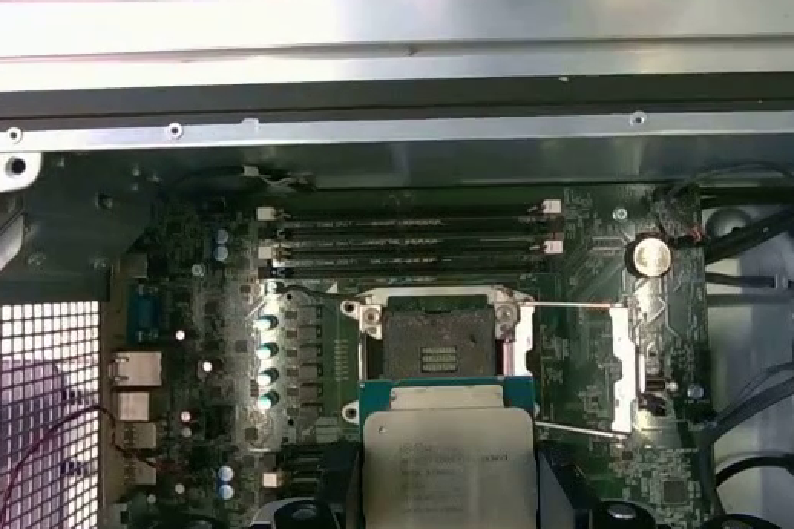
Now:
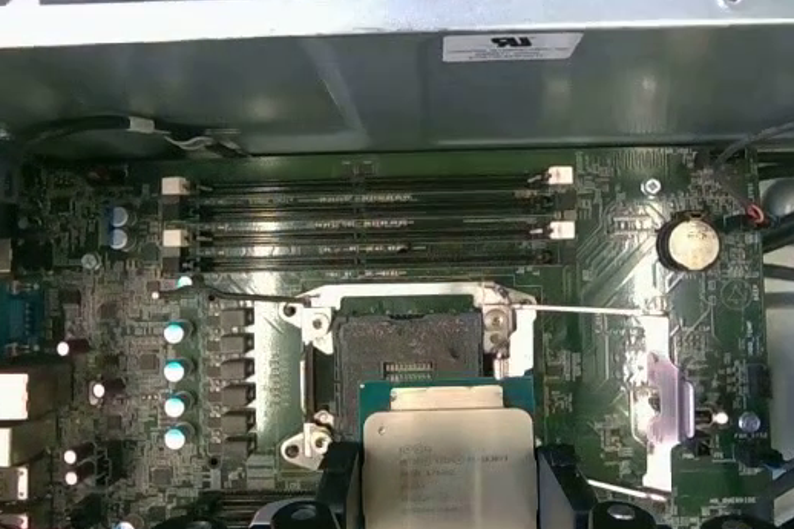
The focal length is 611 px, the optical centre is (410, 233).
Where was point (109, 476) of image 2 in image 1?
[214, 431]
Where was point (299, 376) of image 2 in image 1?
[357, 356]
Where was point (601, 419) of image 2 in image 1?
[584, 389]
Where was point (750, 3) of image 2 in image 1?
[648, 124]
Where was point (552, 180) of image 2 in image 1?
[546, 209]
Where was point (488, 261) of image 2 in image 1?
[498, 270]
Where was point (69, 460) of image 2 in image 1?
[185, 419]
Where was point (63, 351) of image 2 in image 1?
[180, 337]
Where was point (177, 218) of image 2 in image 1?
[267, 237]
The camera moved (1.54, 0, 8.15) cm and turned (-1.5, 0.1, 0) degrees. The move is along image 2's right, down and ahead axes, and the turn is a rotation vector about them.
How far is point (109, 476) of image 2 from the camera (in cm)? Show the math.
Same point in image 1: (214, 431)
Lens distortion: small
Without the rotation = (214, 431) rotated by (1.5, -0.1, 0) degrees = (214, 414)
Parallax in x = 214 − 109 = 105 px
Pixels from centre = 214 − 410 = -196 px
Depth = (focal length × move right − pixels from centre × move ahead) ÷ parallax = (611 × 1.54 − (-196) × 8.15) ÷ 105 = (940.94 − (-1597.4)) ÷ 105 = 2538.34 ÷ 105 = 24.2 cm
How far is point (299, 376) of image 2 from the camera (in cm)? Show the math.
Same point in image 1: (357, 356)
Lens distortion: small
Without the rotation = (357, 356) rotated by (1.5, -0.1, 0) degrees = (356, 339)
Parallax in x = 356 − 299 = 57 px
Pixels from centre = 356 − 410 = -54 px
Depth = (focal length × move right − pixels from centre × move ahead) ÷ parallax = (611 × 1.54 − (-54) × 8.15) ÷ 57 = (940.94 − (-440.1)) ÷ 57 = 1381.04 ÷ 57 = 24.2 cm
